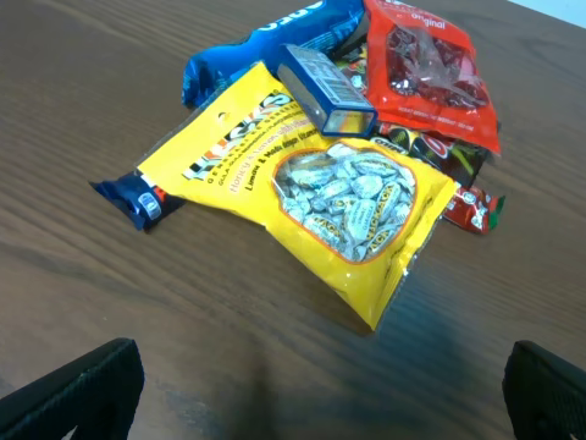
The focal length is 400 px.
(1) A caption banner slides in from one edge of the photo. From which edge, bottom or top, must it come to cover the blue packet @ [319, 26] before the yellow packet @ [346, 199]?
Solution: top
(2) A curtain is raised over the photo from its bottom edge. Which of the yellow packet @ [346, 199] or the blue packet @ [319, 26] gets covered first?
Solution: the yellow packet
